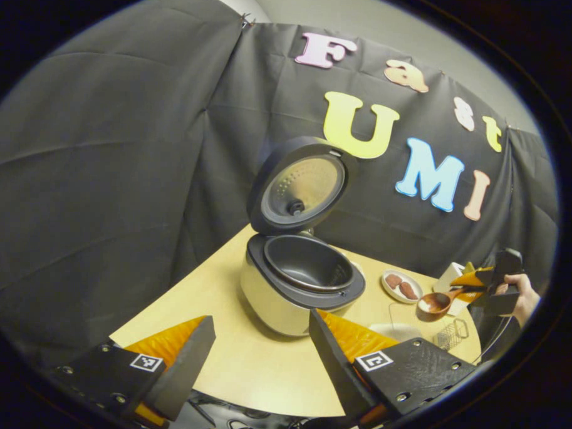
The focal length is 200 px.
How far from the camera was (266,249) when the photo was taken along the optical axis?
45.5 centimetres

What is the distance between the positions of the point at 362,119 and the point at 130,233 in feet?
4.096

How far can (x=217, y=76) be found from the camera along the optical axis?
0.814m

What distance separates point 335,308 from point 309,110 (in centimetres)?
95.7

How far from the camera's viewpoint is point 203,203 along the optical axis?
1089 millimetres

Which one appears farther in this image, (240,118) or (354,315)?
(240,118)

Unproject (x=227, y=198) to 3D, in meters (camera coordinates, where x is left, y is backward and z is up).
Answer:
(0.324, -1.068, 0.104)

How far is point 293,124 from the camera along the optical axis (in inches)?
35.86

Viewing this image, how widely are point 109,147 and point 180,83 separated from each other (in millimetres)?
472

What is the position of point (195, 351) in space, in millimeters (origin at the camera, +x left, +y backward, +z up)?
(52, -86, -97)

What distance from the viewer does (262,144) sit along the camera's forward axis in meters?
0.958

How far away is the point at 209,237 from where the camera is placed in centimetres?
116.5

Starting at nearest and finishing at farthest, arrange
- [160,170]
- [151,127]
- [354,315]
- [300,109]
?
[354,315]
[151,127]
[160,170]
[300,109]

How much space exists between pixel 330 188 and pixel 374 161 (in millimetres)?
499

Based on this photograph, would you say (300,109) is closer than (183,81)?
No

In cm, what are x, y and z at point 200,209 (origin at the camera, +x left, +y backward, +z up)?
(50.5, -110.3, 3.7)

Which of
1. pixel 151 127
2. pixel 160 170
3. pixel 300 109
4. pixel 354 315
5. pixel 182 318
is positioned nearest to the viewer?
pixel 182 318

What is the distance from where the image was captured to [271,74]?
82.3 cm

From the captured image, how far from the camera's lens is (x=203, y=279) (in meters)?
0.537

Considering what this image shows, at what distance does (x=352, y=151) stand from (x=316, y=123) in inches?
9.32

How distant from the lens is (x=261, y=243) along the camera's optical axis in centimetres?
49.6

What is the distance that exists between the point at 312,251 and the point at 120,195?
761mm

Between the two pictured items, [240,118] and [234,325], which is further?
[240,118]
